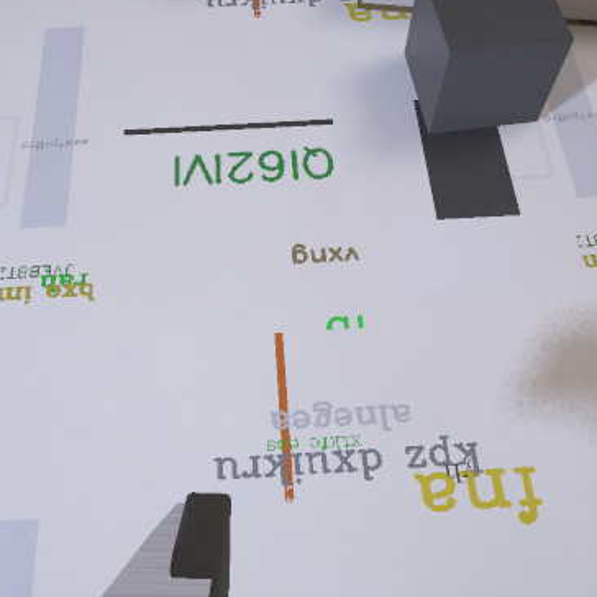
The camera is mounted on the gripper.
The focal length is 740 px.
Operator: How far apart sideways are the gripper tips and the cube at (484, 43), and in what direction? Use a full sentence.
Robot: With respect to the gripper tips, the lateral displacement of the cube at (484, 43) is 3 cm to the right.
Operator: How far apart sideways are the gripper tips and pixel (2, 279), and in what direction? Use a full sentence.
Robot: With respect to the gripper tips, the lateral displacement of pixel (2, 279) is 10 cm to the left.
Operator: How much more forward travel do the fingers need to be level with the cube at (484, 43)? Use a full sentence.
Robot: The forward offset of the cube at (484, 43) from the gripper's fingertips along the gripper's axis is 11 cm.
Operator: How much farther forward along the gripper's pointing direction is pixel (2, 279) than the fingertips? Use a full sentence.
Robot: The fingertips would draw even with pixel (2, 279) after a forward move of 10 cm.
